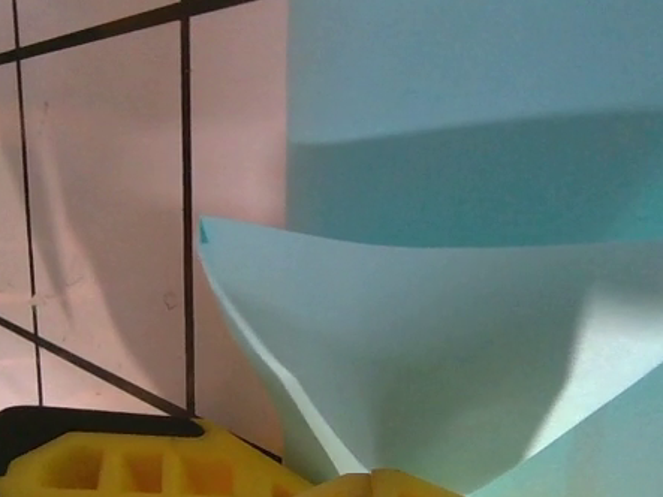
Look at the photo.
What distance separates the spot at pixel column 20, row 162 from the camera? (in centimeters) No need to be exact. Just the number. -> 22
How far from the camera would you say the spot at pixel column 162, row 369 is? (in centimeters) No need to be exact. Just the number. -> 16
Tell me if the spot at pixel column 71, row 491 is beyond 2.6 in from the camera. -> yes
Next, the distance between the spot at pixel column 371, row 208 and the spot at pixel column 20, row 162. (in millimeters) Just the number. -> 161
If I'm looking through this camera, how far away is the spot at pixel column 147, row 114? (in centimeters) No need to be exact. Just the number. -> 15
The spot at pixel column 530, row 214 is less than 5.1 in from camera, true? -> yes
